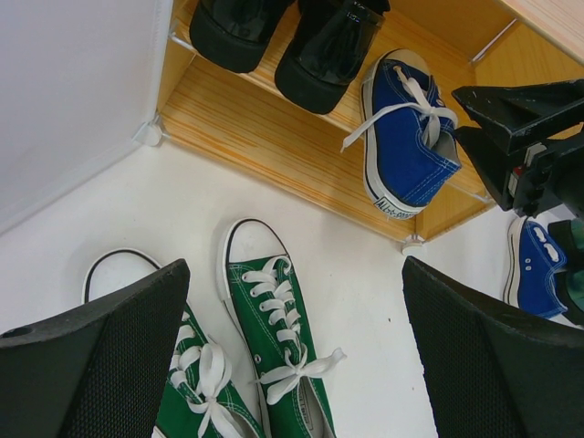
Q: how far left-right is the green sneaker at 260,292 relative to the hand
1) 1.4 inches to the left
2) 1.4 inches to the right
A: 1) 1.4 inches to the left
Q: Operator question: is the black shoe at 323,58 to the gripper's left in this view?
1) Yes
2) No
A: 2) No
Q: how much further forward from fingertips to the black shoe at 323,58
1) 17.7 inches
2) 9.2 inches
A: 2) 9.2 inches
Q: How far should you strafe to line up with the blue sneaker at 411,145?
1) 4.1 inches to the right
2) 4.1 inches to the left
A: 1) 4.1 inches to the right
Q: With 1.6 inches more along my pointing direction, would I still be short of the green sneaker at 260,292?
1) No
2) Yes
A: 2) Yes
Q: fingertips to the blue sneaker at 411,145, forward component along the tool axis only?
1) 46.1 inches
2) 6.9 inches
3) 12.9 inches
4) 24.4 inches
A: 2) 6.9 inches
